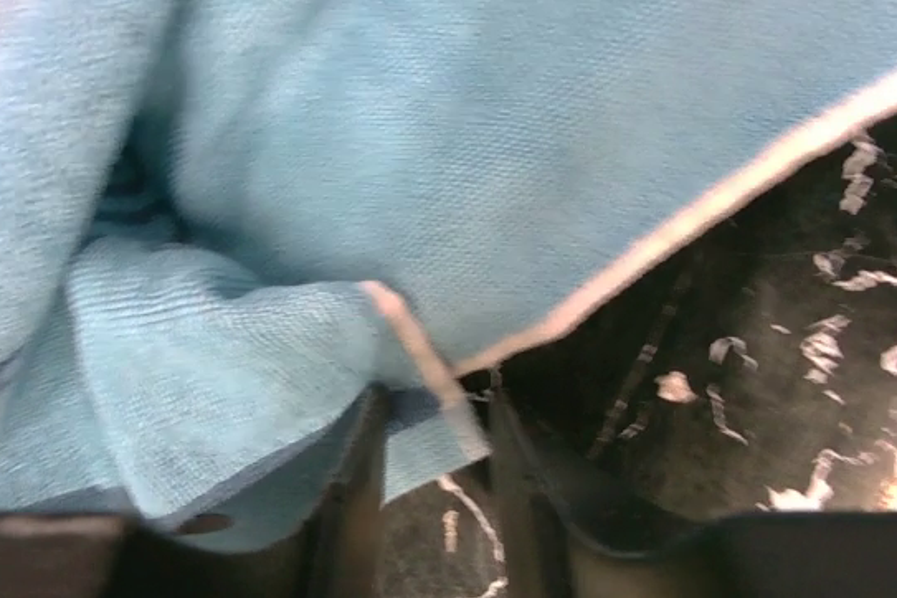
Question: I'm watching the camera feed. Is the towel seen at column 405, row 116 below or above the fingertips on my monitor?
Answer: Above

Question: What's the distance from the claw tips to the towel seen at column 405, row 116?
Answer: About 6.5 centimetres

